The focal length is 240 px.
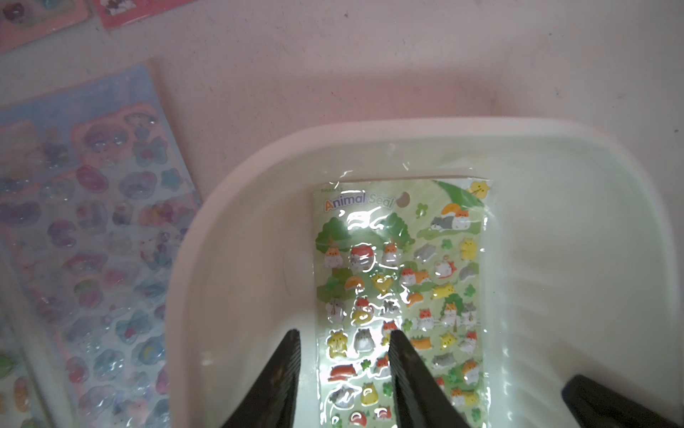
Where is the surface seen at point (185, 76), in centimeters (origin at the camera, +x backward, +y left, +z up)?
(-12.5, 8.3, 6.6)

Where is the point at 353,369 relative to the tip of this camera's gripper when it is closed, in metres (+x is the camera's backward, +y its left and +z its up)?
(-0.043, -0.007, -0.035)

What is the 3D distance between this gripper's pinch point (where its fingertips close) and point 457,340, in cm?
8.8

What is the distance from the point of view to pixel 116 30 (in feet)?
0.400

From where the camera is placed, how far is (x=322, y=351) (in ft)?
0.447

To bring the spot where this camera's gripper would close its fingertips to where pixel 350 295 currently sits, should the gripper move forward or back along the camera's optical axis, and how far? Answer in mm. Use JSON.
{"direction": "forward", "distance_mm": 42}

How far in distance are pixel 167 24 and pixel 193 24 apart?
1.3 cm

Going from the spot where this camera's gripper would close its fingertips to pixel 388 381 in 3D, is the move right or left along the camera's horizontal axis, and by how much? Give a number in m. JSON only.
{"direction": "right", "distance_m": 0.027}

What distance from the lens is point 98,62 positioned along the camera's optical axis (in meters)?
0.121

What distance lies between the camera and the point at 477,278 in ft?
0.473

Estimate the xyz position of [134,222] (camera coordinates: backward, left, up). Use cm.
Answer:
(-12.4, 10.8, -0.5)

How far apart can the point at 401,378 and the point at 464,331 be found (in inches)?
3.38

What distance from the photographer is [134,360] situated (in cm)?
12.5

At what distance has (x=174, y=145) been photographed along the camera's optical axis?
12.5 centimetres

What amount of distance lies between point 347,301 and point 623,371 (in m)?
0.125

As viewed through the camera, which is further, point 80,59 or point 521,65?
point 521,65

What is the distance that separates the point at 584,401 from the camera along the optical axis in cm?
10.9

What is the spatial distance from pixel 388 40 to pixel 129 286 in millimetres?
188

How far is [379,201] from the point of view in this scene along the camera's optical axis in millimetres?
136

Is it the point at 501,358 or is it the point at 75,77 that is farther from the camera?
the point at 501,358

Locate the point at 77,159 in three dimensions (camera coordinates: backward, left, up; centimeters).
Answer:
(-12.1, 13.4, 2.4)

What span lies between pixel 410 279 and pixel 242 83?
139mm

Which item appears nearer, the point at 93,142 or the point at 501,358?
the point at 93,142

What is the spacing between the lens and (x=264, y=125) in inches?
5.11

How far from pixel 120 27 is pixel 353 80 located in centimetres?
12.2
